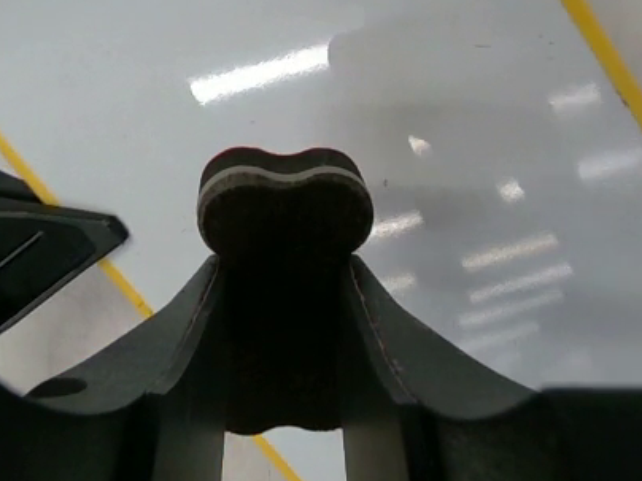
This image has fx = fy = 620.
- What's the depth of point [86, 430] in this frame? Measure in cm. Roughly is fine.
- 5 centimetres.
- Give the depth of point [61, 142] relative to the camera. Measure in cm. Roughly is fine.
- 25 centimetres.
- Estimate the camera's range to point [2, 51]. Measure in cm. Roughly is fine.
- 23 centimetres.
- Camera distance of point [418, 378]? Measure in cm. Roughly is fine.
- 8 centimetres.
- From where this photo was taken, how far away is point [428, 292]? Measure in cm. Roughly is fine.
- 24 centimetres.
